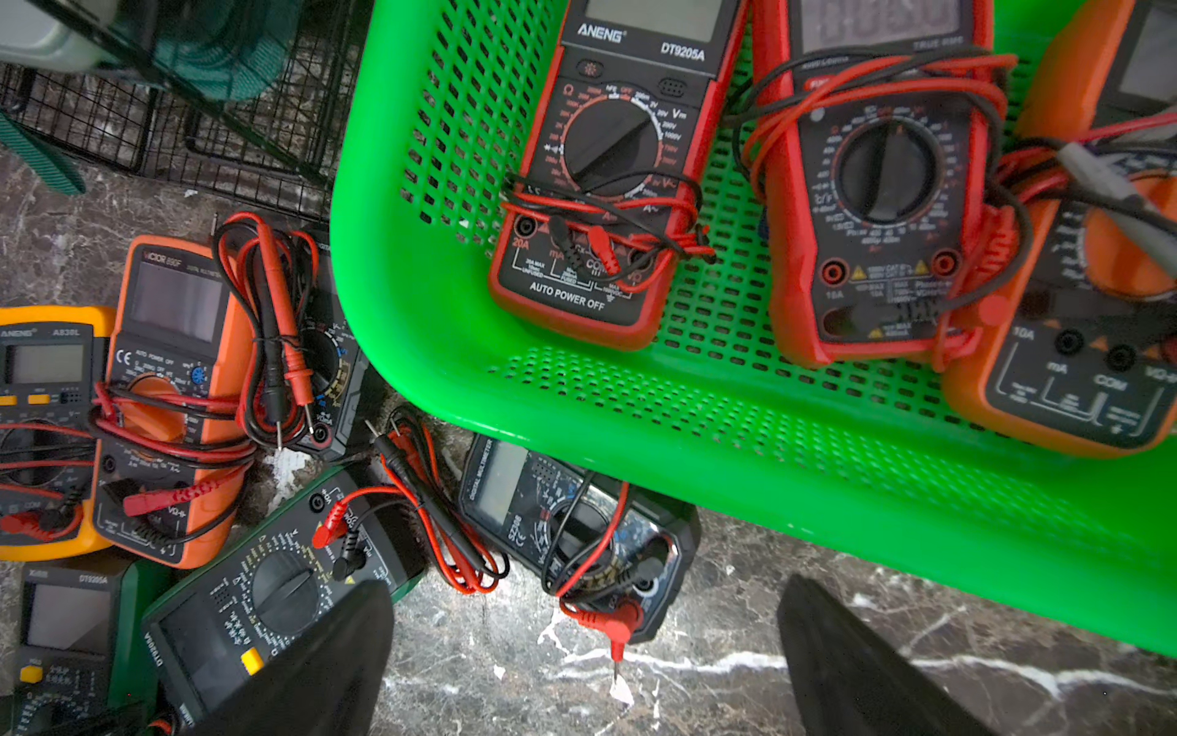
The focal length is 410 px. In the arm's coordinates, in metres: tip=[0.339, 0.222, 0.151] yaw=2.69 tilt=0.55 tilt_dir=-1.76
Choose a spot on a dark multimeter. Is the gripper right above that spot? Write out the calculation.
Dark multimeter: pixel (335, 370)
Where the gripper would land: (615, 509)
Error right in the image: about -0.156 m
Error up in the image: about 0.058 m
Image right, in the arm's axes = (cos(yaw), sin(yaw)) = (cos(2.69), sin(2.69)) = (-0.900, 0.436)
Image up, in the arm's axes = (-sin(yaw), cos(yaw)) = (-0.436, -0.900)
Move = error right * image right + error up * image up = -0.156 * (-0.900, 0.436) + 0.058 * (-0.436, -0.900) = (0.115, -0.120) m
New position = tip + move = (0.339, 0.222) + (0.115, -0.120) = (0.454, 0.102) m
Length of the move = sqrt(0.115^2 + (-0.120)^2) = 0.166 m
Lined up (within 0.02 m)? 0.166 >= 0.02, so no
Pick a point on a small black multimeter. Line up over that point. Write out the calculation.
Small black multimeter: pixel (574, 535)
Where the gripper would land: (615, 509)
Error right in the image: about -0.021 m
Error up in the image: about -0.016 m
Image right, in the arm's axes = (cos(yaw), sin(yaw)) = (cos(2.69), sin(2.69)) = (-0.900, 0.436)
Image up, in the arm's axes = (-sin(yaw), cos(yaw)) = (-0.436, -0.900)
Move = error right * image right + error up * image up = -0.021 * (-0.900, 0.436) + (-0.016) * (-0.436, -0.900) = (0.026, 0.005) m
New position = tip + move = (0.339, 0.222) + (0.026, 0.005) = (0.365, 0.227) m
Length of the move = sqrt(0.026^2 + 0.005^2) = 0.026 m
Lined up before moving (within 0.02 m)? 0.026 >= 0.02, so no
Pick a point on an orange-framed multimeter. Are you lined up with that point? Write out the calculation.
Orange-framed multimeter: pixel (172, 394)
Where the gripper would land: (615, 509)
Error right in the image: about -0.240 m
Error up in the image: about 0.044 m
Image right, in the arm's axes = (cos(yaw), sin(yaw)) = (cos(2.69), sin(2.69)) = (-0.900, 0.436)
Image up, in the arm's axes = (-sin(yaw), cos(yaw)) = (-0.436, -0.900)
Move = error right * image right + error up * image up = -0.240 * (-0.900, 0.436) + 0.044 * (-0.436, -0.900) = (0.197, -0.144) m
New position = tip + move = (0.339, 0.222) + (0.197, -0.144) = (0.536, 0.078) m
Length of the move = sqrt(0.197^2 + (-0.144)^2) = 0.244 m
Lined up (within 0.02 m)? 0.244 >= 0.02, so no
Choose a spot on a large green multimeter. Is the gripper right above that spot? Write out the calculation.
Large green multimeter: pixel (273, 592)
Where the gripper would land: (615, 509)
Error right in the image: about -0.195 m
Error up in the image: about -0.059 m
Image right, in the arm's axes = (cos(yaw), sin(yaw)) = (cos(2.69), sin(2.69)) = (-0.900, 0.436)
Image up, in the arm's axes = (-sin(yaw), cos(yaw)) = (-0.436, -0.900)
Move = error right * image right + error up * image up = -0.195 * (-0.900, 0.436) + (-0.059) * (-0.436, -0.900) = (0.201, -0.032) m
New position = tip + move = (0.339, 0.222) + (0.201, -0.032) = (0.540, 0.190) m
Length of the move = sqrt(0.201^2 + (-0.032)^2) = 0.204 m
Lined up (within 0.02 m)? 0.204 >= 0.02, so no
